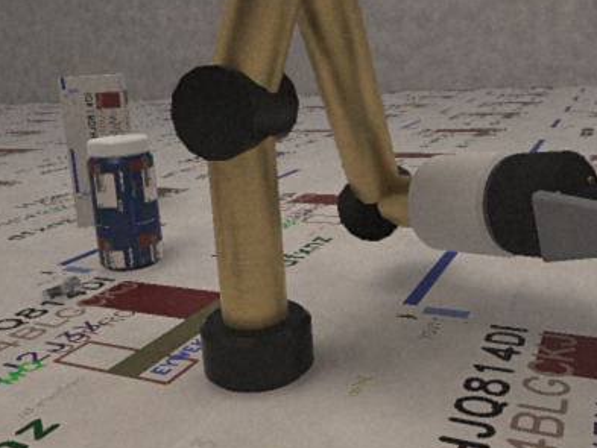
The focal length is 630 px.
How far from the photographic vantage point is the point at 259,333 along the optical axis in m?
0.38

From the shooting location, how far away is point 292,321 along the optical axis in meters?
0.39

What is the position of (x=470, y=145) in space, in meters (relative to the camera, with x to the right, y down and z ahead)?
(0.348, -0.160, 1.257)

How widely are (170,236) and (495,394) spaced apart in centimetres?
46.8

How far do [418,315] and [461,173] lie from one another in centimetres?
12.2

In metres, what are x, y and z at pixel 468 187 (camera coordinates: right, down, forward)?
(0.108, -0.023, 0.395)

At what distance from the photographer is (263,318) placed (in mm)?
385

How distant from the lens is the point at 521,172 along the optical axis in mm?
368

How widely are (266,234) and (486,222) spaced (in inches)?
5.41

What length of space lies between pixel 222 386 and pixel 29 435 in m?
0.11

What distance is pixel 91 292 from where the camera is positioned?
577 mm

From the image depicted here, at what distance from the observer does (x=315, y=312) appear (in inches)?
19.45

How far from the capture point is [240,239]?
37.2 centimetres

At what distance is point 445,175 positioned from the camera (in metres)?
0.42

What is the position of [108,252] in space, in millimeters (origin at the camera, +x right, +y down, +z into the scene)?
(-181, 27, 619)

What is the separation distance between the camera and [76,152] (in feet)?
2.59
